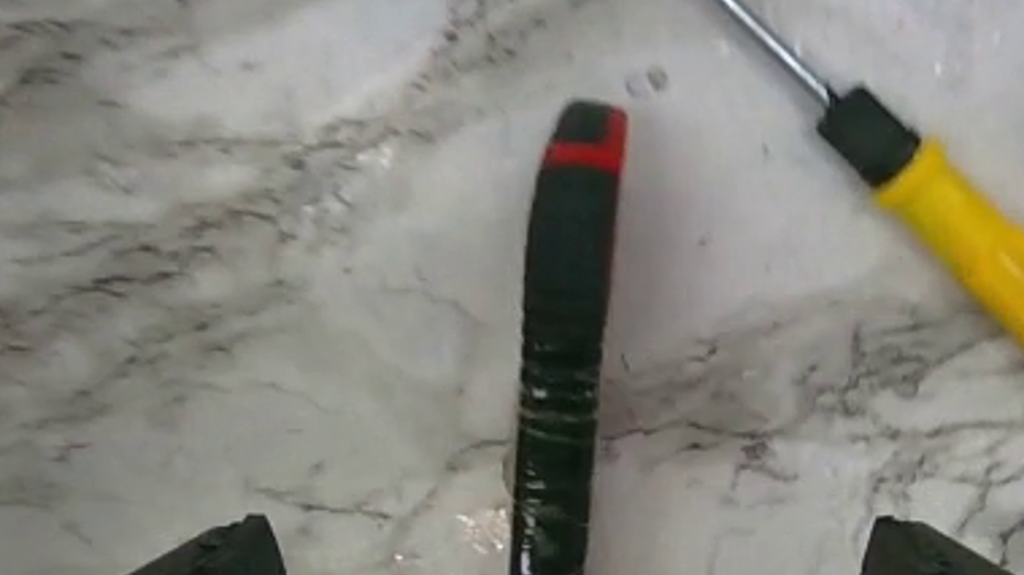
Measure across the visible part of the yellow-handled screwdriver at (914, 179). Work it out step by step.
Actual size ≈ 1.5 cm
Edges: (887, 207), (942, 152)
Size in the image = sqrt((942 - 887)^2 + (207 - 152)^2) = 78 px
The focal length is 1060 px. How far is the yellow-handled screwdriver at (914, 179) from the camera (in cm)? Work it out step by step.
Depth = focal length * actual size / size in the image = 1060 * 1.5 / 78 = 20.4 cm
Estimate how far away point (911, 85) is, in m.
0.227
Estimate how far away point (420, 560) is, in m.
0.258
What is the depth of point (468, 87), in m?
0.233
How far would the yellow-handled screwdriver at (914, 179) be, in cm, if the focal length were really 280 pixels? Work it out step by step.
Depth = focal length * actual size / size in the image = 280 * 1.5 / 78 = 5.4 cm
